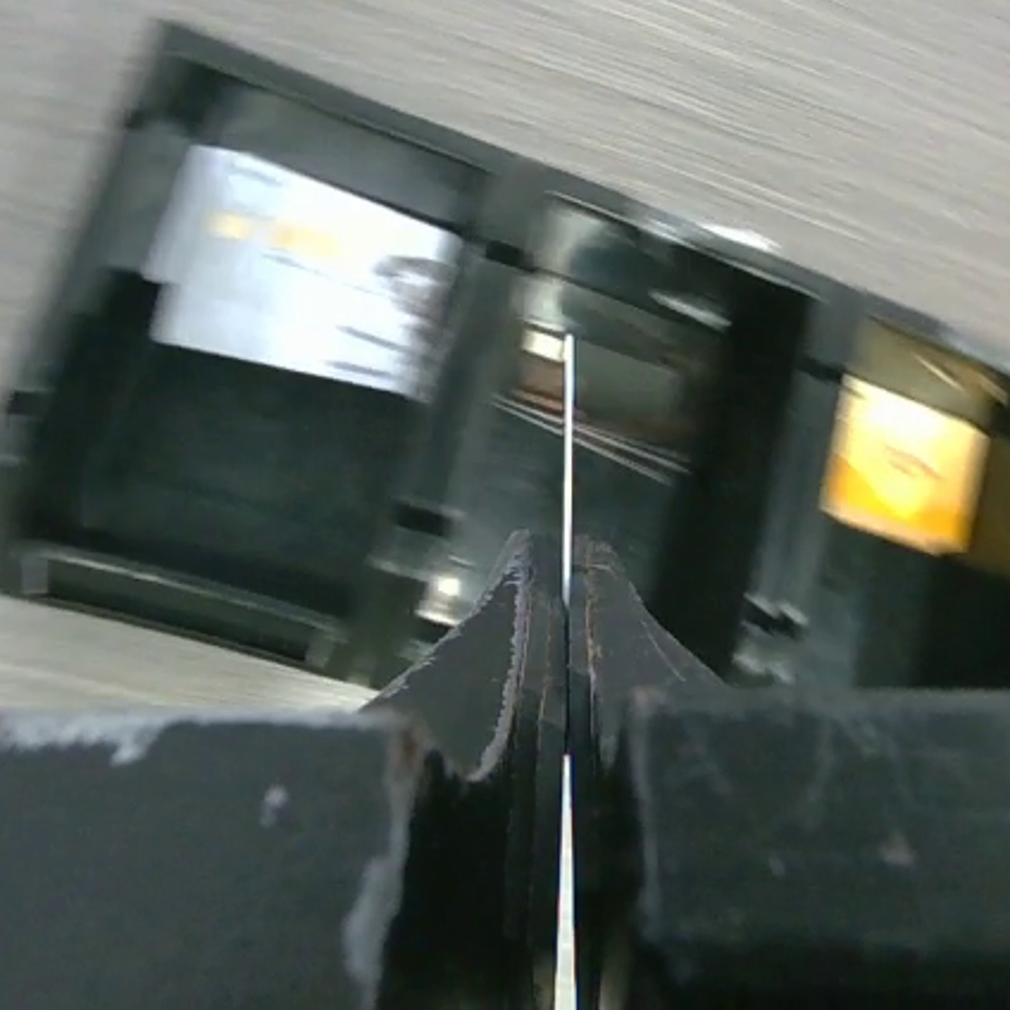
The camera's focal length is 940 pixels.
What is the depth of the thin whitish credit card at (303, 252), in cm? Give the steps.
Real size ≈ 6.9 cm
Edge pixels: (268, 366), (325, 186)
Size in pixels = √((325 − 268)² + (366 − 186)²) = 189 px
Depth = focal length × real size ÷ size in pixels = 940 × 6.9 ÷ 189 = 34.3 cm
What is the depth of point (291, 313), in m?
0.334
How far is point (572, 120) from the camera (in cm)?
40.1
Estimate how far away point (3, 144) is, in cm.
33.7
